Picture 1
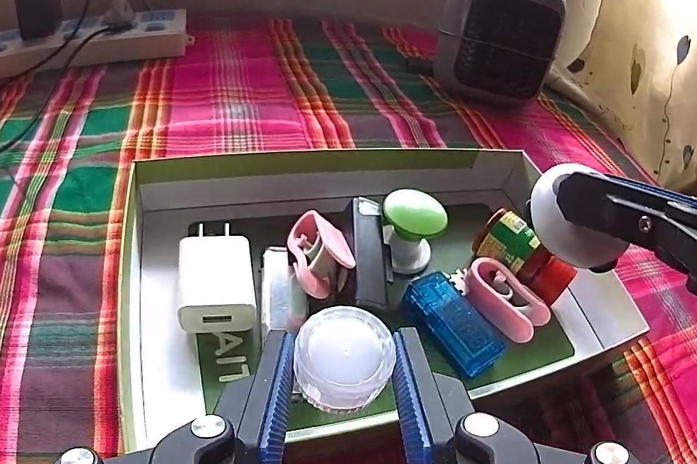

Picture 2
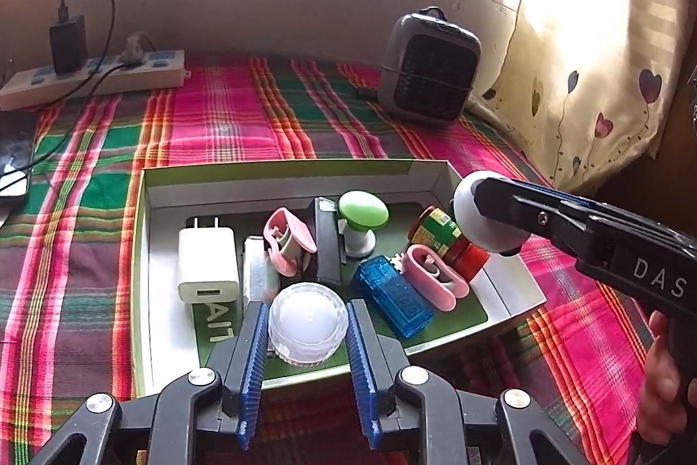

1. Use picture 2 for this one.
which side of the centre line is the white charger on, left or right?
Left.
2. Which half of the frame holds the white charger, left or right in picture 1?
Left.
